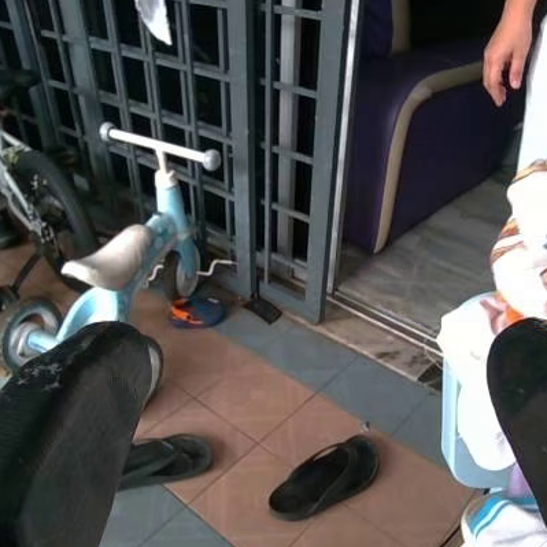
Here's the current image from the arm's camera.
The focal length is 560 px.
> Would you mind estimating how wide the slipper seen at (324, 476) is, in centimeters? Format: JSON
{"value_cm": 9.2}
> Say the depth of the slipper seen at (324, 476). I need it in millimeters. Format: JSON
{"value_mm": 982}
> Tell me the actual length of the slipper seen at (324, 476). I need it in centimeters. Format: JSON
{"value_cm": 23.1}
